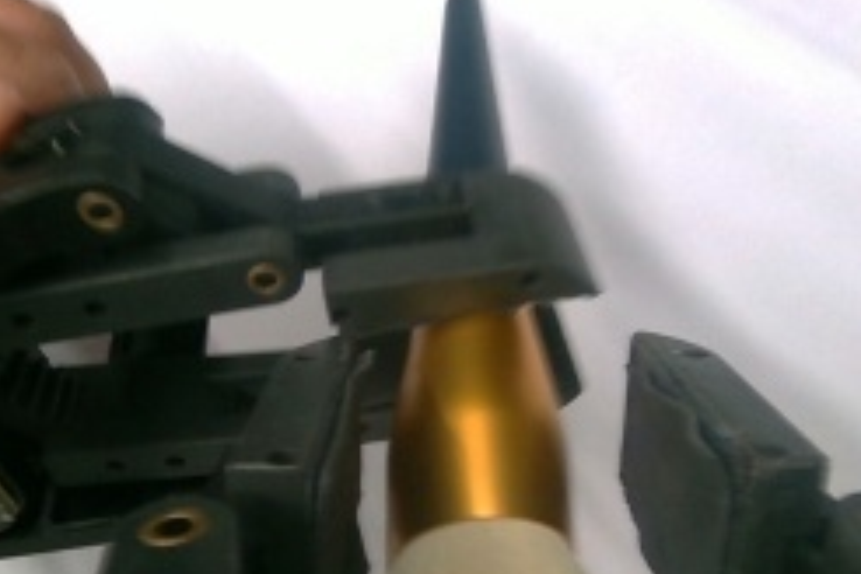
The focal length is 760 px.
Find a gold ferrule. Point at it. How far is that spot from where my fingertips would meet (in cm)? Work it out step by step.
Where the fingertips would meet: pixel (489, 391), depth: about 11.2 cm
Gold ferrule: pixel (474, 442), depth: about 8.6 cm
Ahead = object depth - fingertip depth = 8.6 - 11.2 = -2.6 cm
Right of the fingertips: about -0.4 cm
Down from the fingertips: about 0.4 cm
Straight-line distance = sqrt(ahead^2 + right^2 + down^2) = sqrt((-2.6)^2 + (-0.4)^2 + 0.4^2) = 2.7 cm
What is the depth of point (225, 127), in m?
0.239
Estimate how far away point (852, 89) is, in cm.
17.1
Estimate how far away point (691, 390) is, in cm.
8.4
